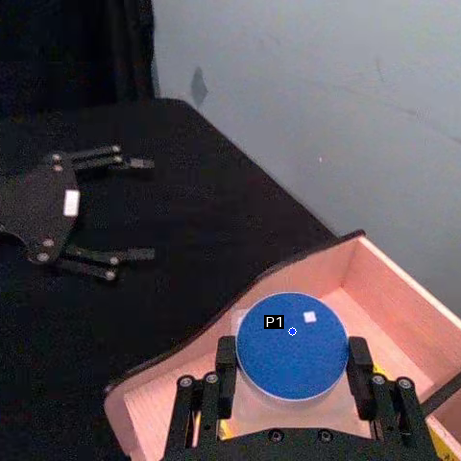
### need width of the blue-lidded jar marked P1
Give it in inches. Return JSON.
{"estimate_in": 1.7}

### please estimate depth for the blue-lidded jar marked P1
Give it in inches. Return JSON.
{"estimate_in": 6.1}

